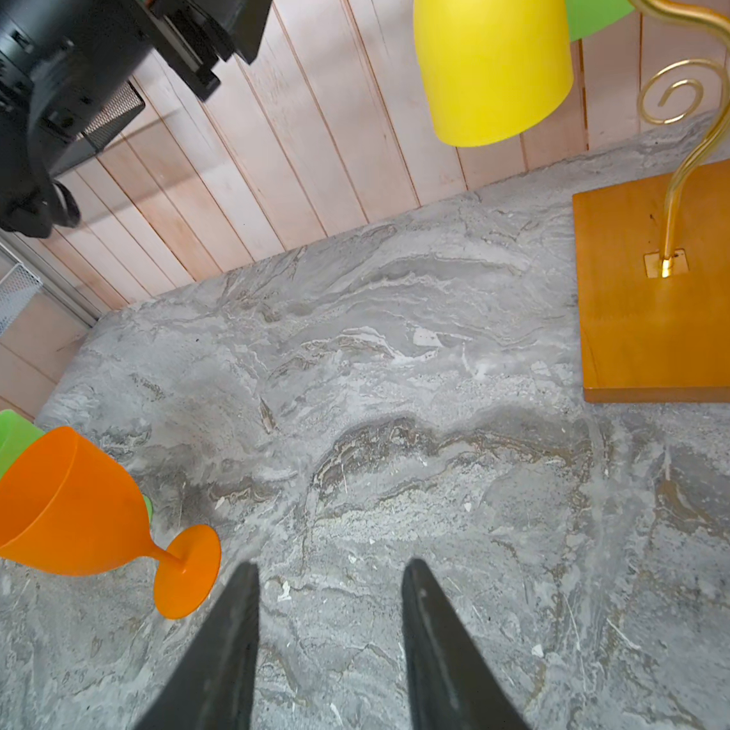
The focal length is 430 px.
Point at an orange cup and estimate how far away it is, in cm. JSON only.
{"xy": [62, 520], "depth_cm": 26.9}
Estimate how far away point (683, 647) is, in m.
0.218
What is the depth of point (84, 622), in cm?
41.2
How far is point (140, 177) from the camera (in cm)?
65.6
